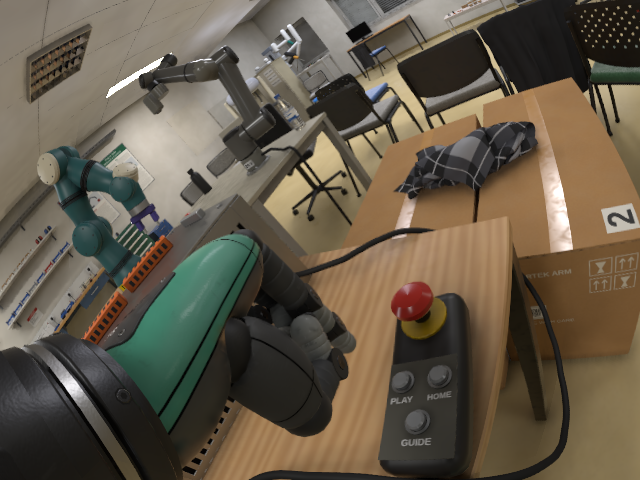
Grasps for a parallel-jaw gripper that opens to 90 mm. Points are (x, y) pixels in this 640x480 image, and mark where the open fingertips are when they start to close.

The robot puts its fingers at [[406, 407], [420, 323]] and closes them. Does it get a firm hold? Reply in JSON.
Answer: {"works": false, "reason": "finger_hits_object"}

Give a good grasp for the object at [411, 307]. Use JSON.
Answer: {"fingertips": [[396, 337], [450, 296]]}

